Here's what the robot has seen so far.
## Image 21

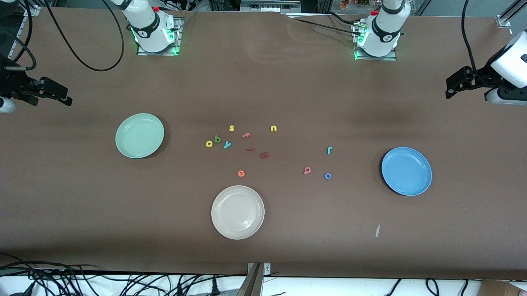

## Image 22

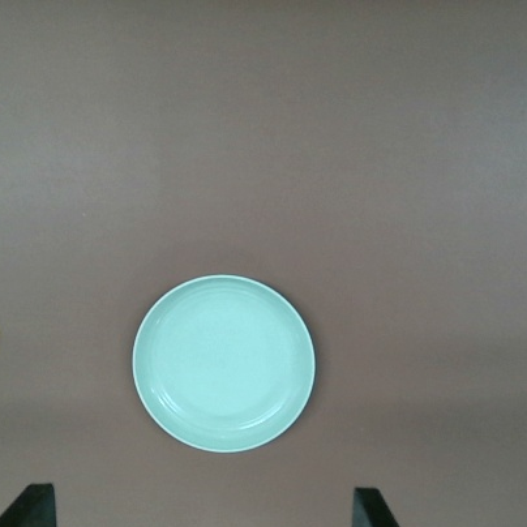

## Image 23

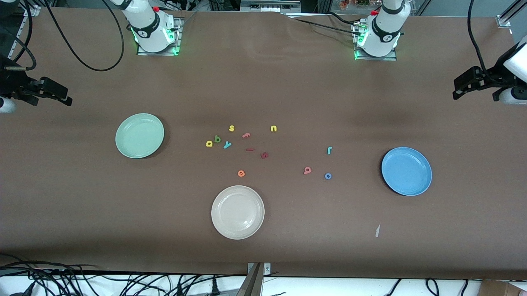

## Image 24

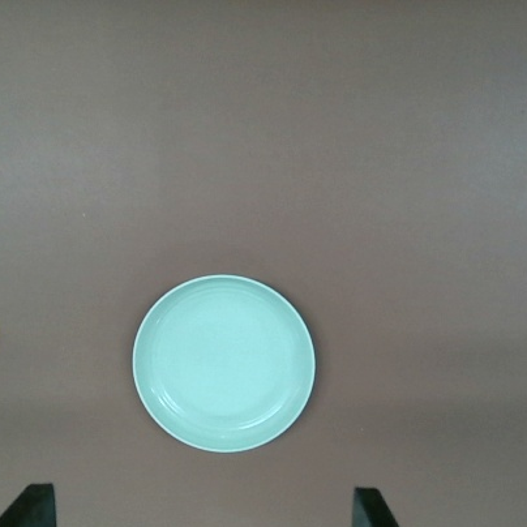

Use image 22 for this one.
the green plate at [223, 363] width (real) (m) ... 0.20
